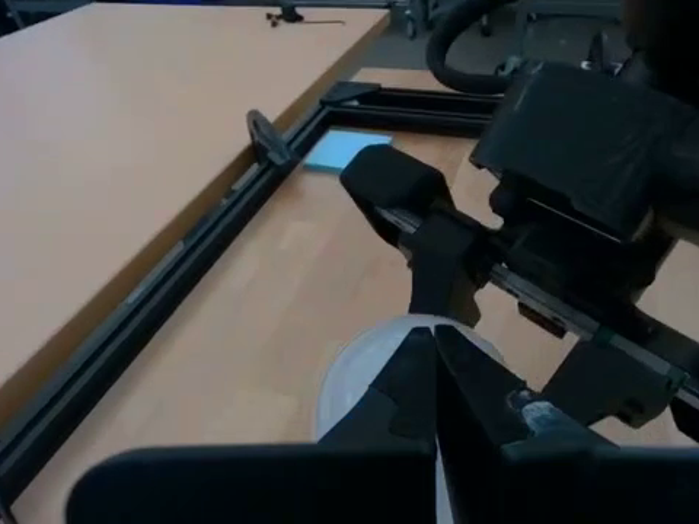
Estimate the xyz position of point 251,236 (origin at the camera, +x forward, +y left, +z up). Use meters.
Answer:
(0.415, 0.083, 0.022)

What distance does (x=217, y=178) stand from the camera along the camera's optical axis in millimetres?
489

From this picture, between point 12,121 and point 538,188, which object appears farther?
point 12,121

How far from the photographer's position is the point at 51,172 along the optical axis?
52.8 centimetres

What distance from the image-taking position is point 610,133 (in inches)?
4.18

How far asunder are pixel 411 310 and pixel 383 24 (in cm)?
80.7

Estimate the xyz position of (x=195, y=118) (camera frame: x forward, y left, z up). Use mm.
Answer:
(593, 186, 175)

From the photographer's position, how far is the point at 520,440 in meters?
0.06

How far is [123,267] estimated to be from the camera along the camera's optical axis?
398mm

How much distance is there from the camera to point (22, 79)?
74.7 cm

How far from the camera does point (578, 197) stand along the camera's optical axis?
108 millimetres

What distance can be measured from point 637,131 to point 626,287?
0.06 metres

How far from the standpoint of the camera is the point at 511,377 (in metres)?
0.07

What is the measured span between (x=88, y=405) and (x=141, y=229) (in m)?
0.18

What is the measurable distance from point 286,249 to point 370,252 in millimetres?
70

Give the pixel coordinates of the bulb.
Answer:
(351, 384)

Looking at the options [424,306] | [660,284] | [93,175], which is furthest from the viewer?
[93,175]

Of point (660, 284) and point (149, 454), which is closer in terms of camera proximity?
point (149, 454)
